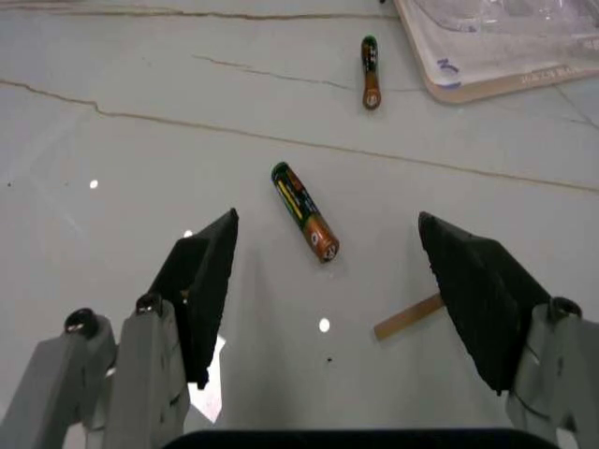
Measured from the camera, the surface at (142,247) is 5.6 inches away.
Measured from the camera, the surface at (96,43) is 9.5 inches away.
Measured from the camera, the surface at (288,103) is 7.1 inches away.
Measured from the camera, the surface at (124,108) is 7.7 inches away.
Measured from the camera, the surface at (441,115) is 6.4 inches away.
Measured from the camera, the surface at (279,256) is 5.2 inches away.
